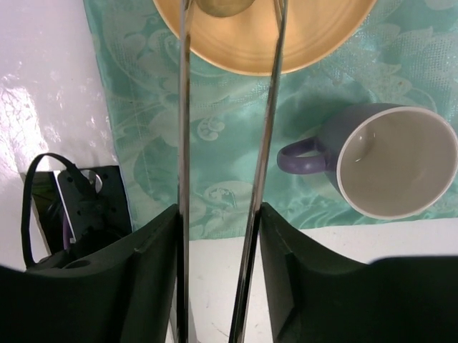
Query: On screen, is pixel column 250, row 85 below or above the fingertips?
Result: Above
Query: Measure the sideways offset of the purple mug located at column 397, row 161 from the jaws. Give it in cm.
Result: right by 14.2
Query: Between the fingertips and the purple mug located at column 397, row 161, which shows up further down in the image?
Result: The fingertips
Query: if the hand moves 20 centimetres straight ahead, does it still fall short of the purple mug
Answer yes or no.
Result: No
